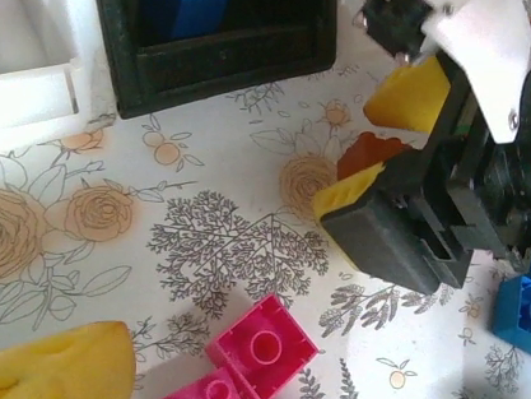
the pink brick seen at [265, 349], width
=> 3.3 cm
